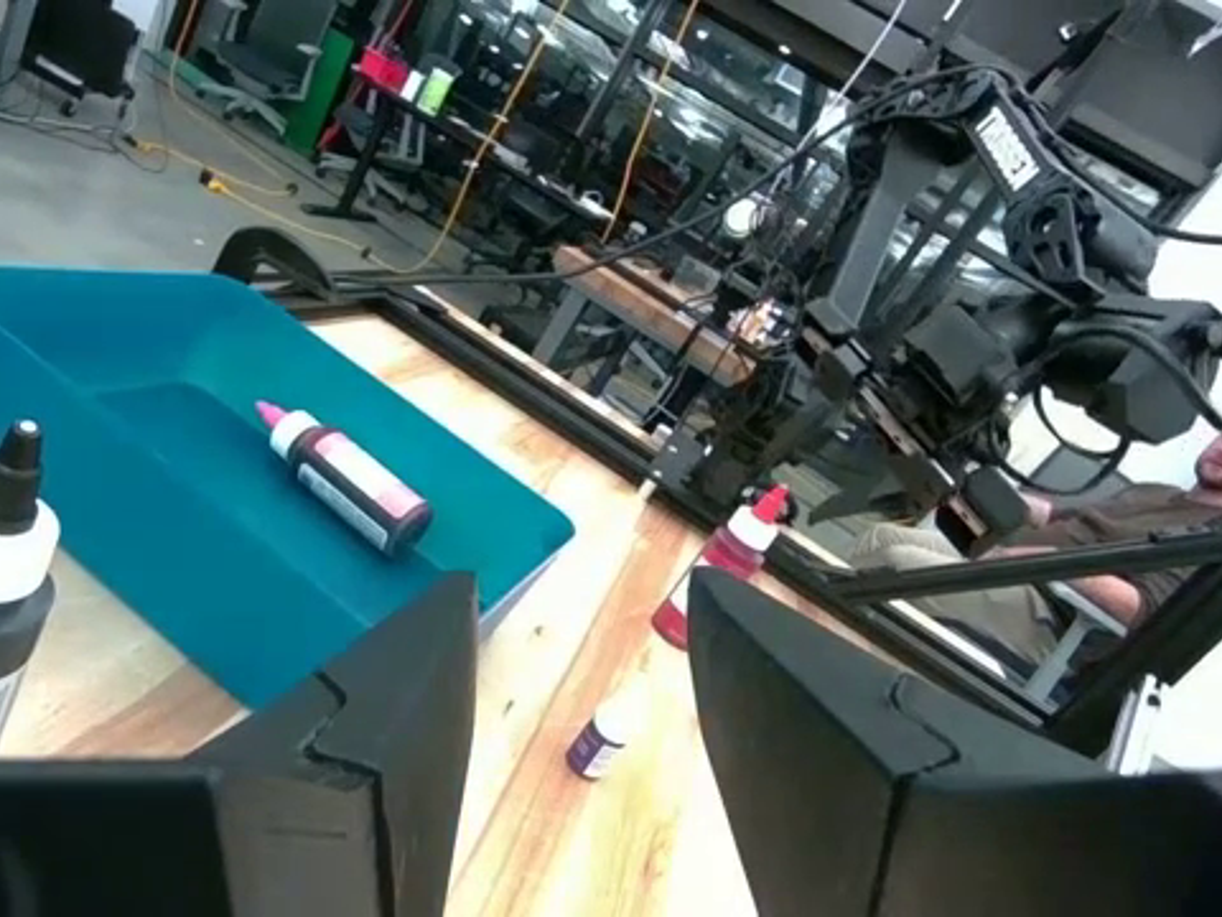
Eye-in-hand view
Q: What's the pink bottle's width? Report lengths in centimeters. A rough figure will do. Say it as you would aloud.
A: three centimetres
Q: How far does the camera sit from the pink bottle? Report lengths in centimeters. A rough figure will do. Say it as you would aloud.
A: forty-three centimetres
